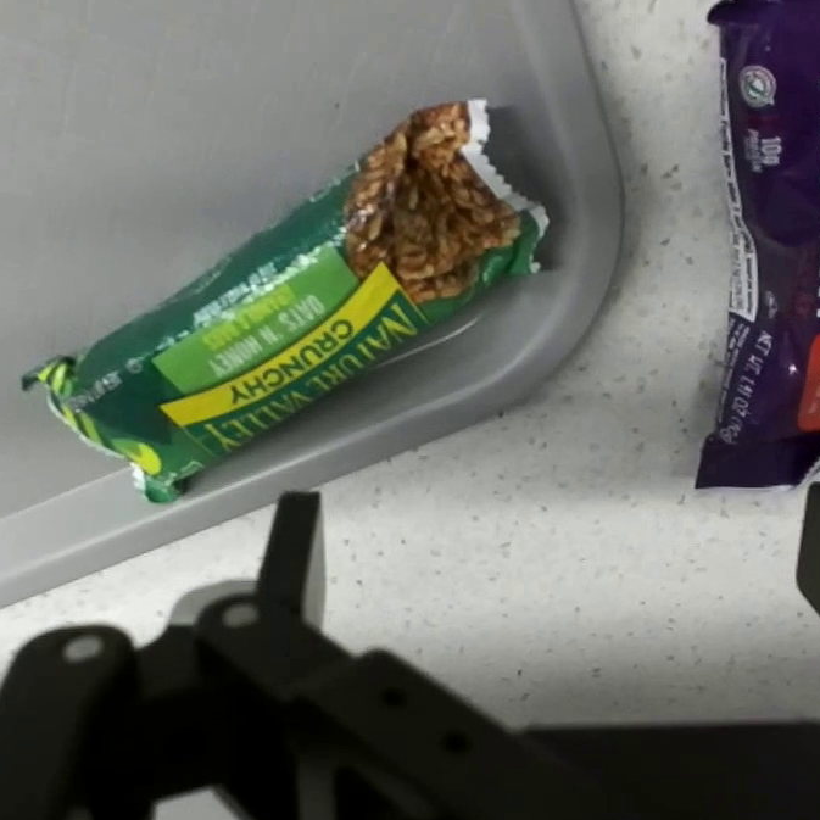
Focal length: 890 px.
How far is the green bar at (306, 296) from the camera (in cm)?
22.2
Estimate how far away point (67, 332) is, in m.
0.23
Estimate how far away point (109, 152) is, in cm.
20.5
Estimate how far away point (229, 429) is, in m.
0.22
